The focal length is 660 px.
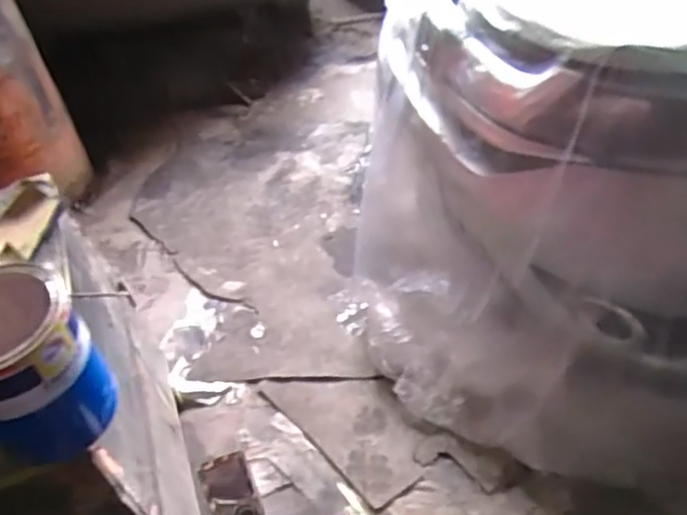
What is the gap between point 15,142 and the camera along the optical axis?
230.2 cm

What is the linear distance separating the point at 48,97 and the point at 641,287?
1939 mm

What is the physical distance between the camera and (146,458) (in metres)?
1.140

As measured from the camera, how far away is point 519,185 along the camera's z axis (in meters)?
1.366

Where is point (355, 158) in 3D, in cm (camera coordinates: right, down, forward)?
(4.4, -37.0, 248.8)

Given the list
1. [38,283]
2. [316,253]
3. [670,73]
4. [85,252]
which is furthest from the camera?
[316,253]

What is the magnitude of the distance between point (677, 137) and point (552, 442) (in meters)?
0.720

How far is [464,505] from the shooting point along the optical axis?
1.507m

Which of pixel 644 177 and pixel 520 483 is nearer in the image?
pixel 644 177

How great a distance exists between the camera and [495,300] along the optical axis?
1511 millimetres

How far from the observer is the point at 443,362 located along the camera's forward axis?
5.578 feet

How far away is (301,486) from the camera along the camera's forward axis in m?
1.578

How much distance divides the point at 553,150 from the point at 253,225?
3.798ft

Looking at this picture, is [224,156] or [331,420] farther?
[224,156]

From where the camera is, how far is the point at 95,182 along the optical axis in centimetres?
242.7

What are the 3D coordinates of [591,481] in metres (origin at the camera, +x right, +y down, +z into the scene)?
(0.541, 0.488, 1.471)

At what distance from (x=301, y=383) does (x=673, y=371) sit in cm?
88.9

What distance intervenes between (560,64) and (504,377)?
2.367 feet

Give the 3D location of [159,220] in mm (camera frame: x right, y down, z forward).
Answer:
(-654, -130, 2321)

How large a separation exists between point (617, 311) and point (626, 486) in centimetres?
41.8

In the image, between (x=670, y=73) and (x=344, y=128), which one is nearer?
(x=670, y=73)

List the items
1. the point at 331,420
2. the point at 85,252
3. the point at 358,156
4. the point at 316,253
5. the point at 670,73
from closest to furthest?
the point at 670,73 < the point at 85,252 < the point at 331,420 < the point at 316,253 < the point at 358,156

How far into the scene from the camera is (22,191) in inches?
46.91
